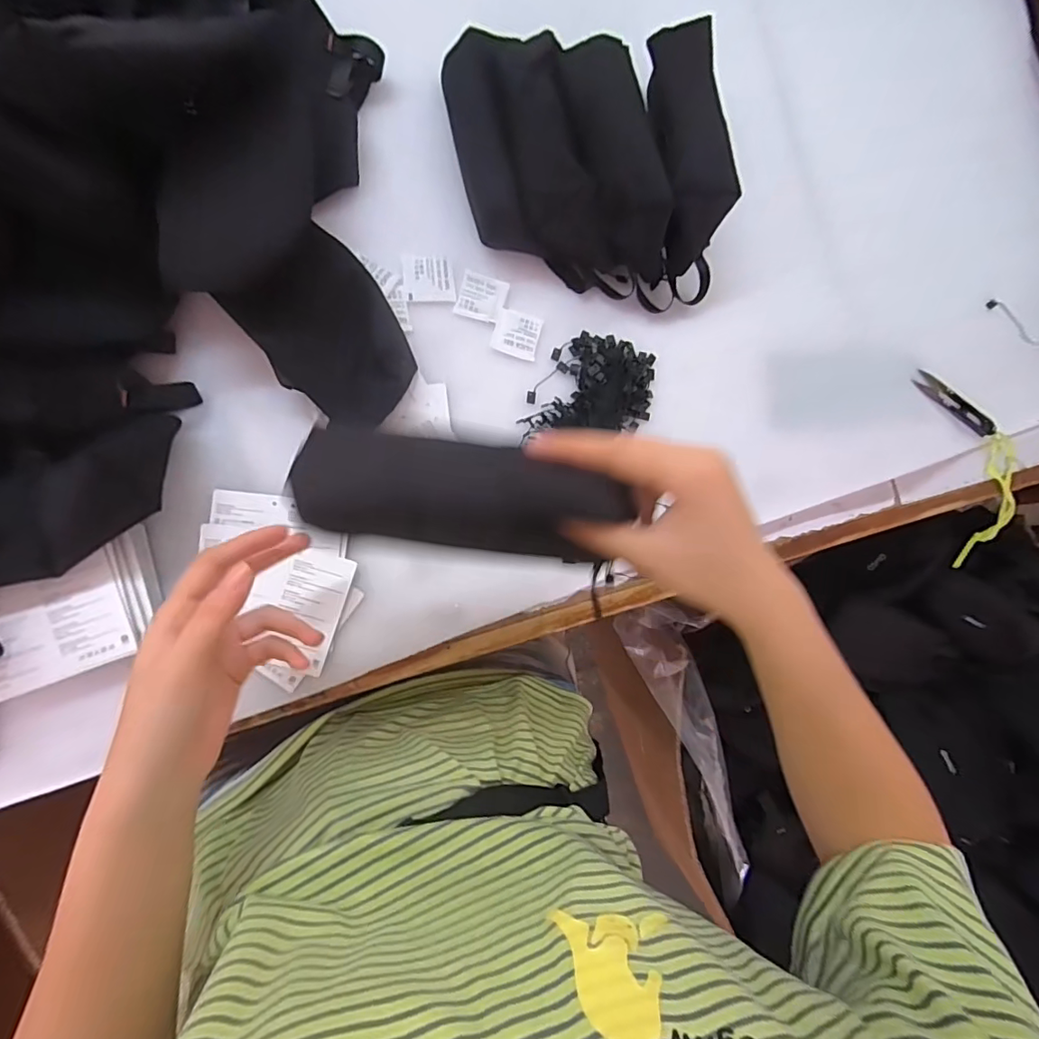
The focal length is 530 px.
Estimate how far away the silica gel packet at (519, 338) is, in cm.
44.9
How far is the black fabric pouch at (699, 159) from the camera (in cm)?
44.1
